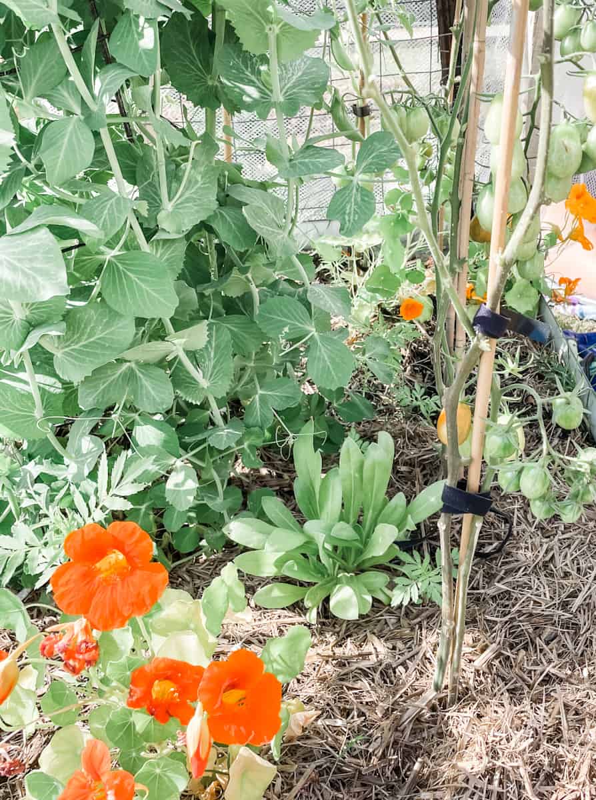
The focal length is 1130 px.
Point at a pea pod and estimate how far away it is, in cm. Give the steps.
Pixel: (343, 119)
Endpoints: (333, 91), (353, 141)
Size in the image = sqrt((353 - 333)^2 + (141 - 91)^2) = 54 px
True size: about 6.4 cm
Depth = focal length * true size / size in the image = 1130 * 6.4 / 54 = 133.9 cm
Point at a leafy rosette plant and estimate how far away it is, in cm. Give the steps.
Pixel: (333, 529)
Endpoints: (255, 600), (392, 465)
Size in the image = sqrt((392 - 255)^2 + (600 - 465)^2) = 192 px
True size: about 23.7 cm
Depth = focal length * true size / size in the image = 1130 * 23.7 / 192 = 139.5 cm
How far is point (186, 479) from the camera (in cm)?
130.2
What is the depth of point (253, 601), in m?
1.405
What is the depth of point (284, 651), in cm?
117.9
